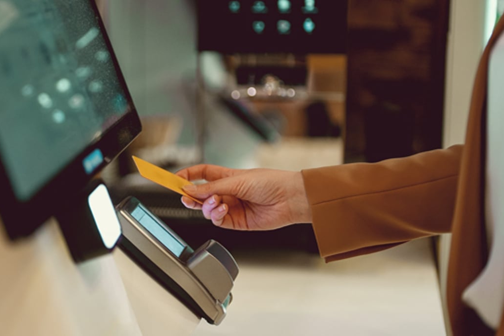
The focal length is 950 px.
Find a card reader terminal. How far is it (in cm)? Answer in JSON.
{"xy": [179, 261], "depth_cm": 104.1}
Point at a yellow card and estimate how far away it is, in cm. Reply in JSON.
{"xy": [163, 177], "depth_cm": 101.9}
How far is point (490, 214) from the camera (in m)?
0.833
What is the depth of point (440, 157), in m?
1.086
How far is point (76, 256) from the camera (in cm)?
92.0
